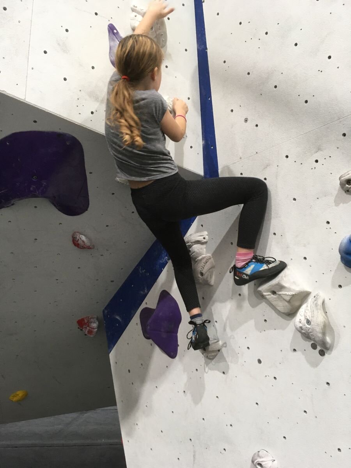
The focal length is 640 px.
Input: Let's figure out how wide the blue climbing shoe seen at 257,269 is. Report lengths in feet. Leave out the unit.
Output: 0.3
Input: Measure the width of the large purple hold seen at 162,323 from the image. Report lengths in feet. Leave out the unit.
Output: 0.6
Input: Please work out how wide the chalky white hold seen at 314,321 is. Report lengths in feet. Leave out the unit.
Output: 0.4
Input: Which would be longer on a tape measure, the gray t-shirt or the blue climbing shoe seen at 257,269?
Output: gray t-shirt
Input: What is the longest dimension of the large purple hold seen at 162,323? Report lengths in feet. Leave out the unit.
Output: 1.0
Input: i need the depth for the gray t-shirt
Report lengths in feet. Leave out the unit.
Output: 7.8
Input: Which has more distance from the camera: the blue climbing shoe seen at 257,269 or the large purple hold seen at 162,323?
Output: large purple hold
Input: I'm wondering how far the chalky white hold seen at 314,321 is from the blue climbing shoe seen at 257,269. Report lengths in feet. Leave out the unit.
Output: 1.0
